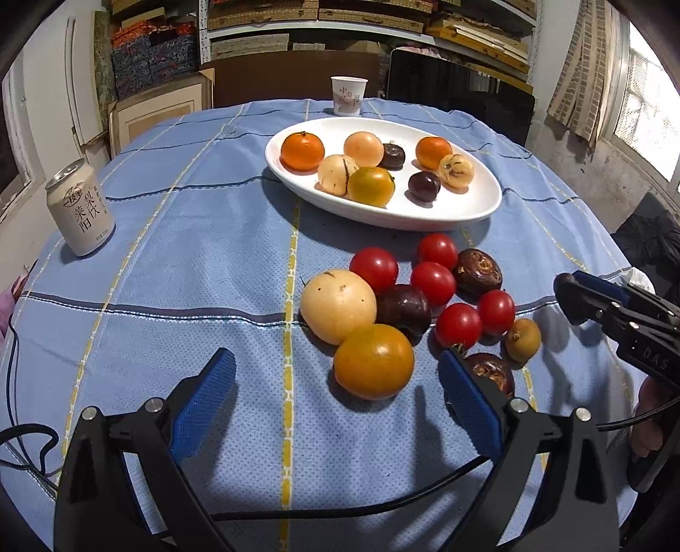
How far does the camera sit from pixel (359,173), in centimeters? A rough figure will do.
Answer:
Pixel (359,173) sits about 20 centimeters away.
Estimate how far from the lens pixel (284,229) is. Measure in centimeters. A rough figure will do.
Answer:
I'd say 21 centimeters.
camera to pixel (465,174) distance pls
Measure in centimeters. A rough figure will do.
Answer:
Its depth is about 24 centimeters.
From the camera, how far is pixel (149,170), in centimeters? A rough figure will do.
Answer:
The depth is 29 centimeters.
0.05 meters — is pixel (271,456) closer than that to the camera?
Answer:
Nope
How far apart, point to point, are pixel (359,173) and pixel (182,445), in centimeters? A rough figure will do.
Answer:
roughly 21 centimeters
